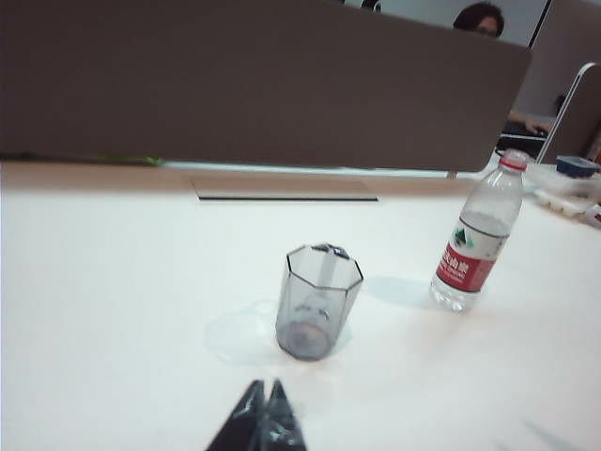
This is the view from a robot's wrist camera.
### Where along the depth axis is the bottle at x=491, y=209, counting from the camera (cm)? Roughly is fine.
It's roughly 53 centimetres from the lens.

